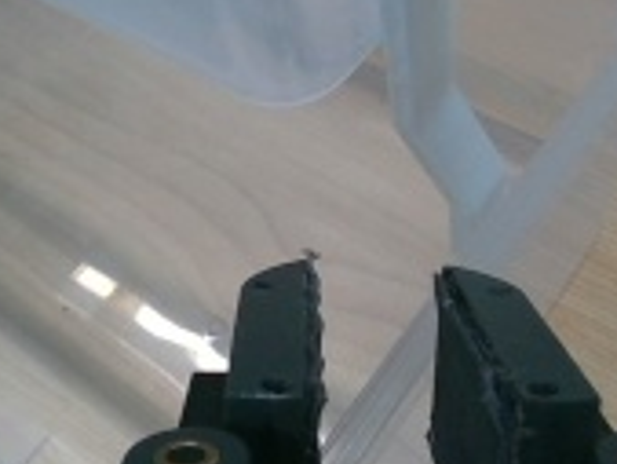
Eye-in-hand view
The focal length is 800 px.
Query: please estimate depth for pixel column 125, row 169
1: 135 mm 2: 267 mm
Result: 2
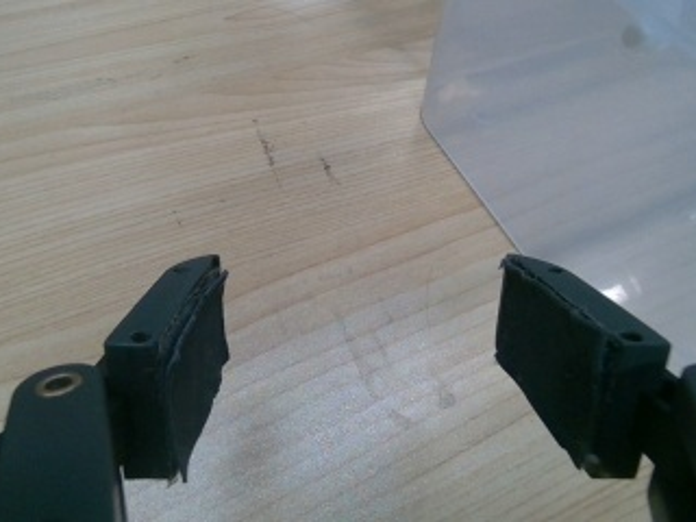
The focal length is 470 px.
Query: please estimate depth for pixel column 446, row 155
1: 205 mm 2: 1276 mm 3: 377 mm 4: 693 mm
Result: 1
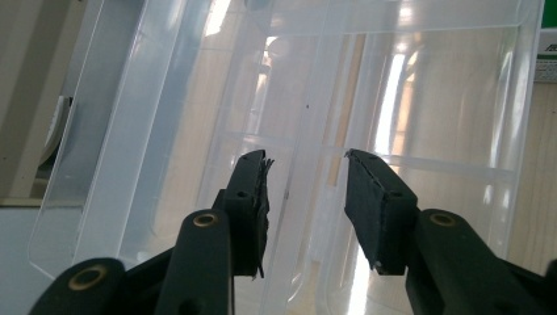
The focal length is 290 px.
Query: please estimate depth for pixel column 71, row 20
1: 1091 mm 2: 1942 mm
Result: 1
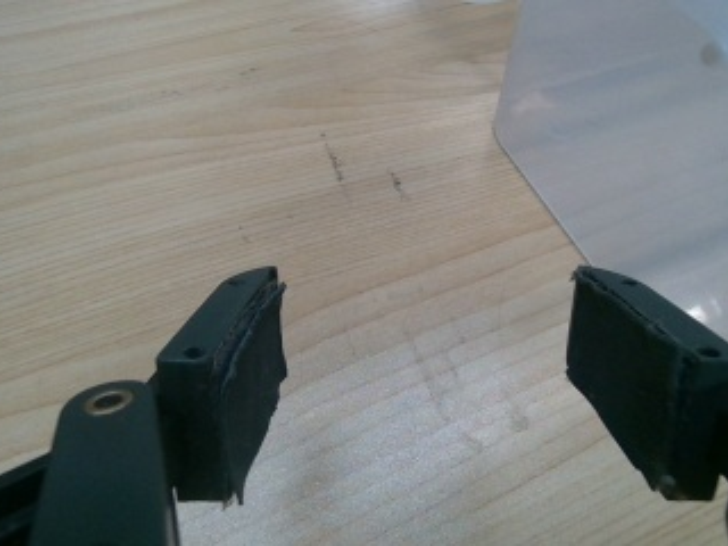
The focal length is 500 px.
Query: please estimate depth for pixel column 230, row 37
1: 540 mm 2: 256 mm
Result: 2
